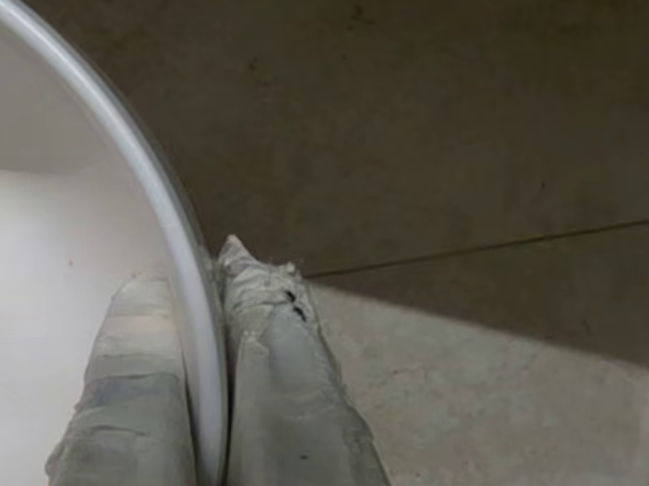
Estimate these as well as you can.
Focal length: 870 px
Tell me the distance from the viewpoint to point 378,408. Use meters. 0.674 metres
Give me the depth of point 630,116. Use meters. 0.661 metres
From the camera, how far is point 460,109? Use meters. 0.667 metres
